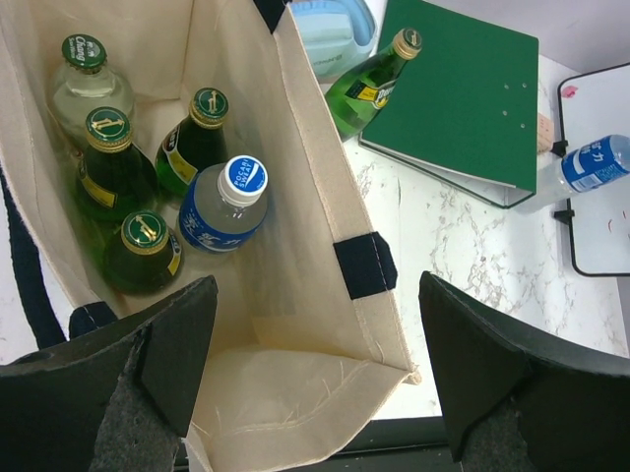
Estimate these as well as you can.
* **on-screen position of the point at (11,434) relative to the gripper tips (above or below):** Below.
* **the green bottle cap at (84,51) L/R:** Left.
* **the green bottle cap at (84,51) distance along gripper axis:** 19.0 centimeters.
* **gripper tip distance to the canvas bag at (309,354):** 14.1 centimeters.
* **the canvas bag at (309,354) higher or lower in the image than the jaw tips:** Lower.
